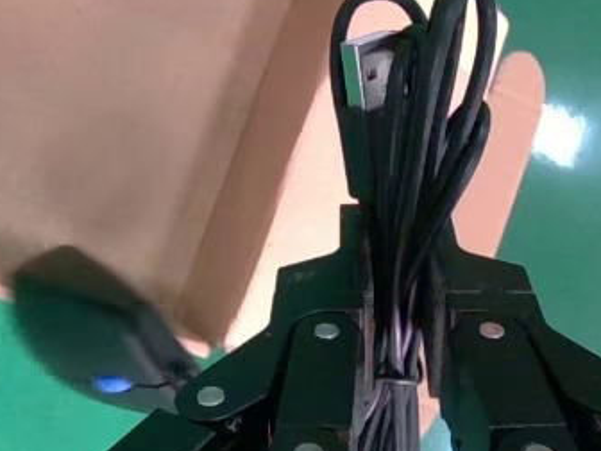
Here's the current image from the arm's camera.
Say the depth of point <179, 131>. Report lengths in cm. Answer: about 44.4 cm
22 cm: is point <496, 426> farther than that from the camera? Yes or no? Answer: no
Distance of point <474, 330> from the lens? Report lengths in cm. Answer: about 11.3 cm
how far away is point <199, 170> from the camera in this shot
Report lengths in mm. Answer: about 451 mm
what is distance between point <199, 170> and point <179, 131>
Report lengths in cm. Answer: about 2.5 cm
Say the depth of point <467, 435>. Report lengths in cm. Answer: about 10.5 cm
